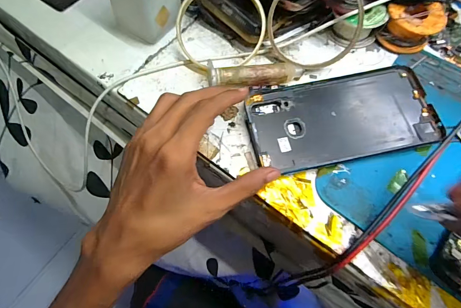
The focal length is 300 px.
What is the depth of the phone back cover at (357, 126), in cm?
25.8
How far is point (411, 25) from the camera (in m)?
0.275
